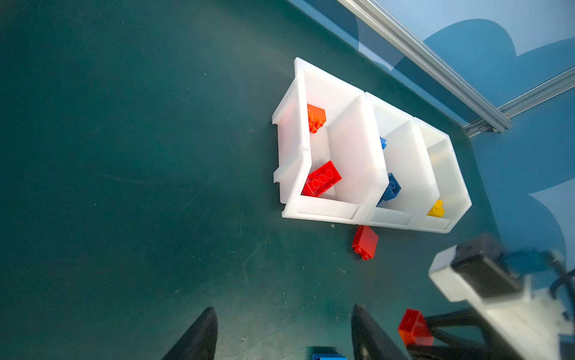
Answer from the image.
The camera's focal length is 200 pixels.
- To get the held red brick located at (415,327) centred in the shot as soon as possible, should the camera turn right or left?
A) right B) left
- A)
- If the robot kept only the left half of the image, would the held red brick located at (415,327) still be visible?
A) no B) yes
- A)
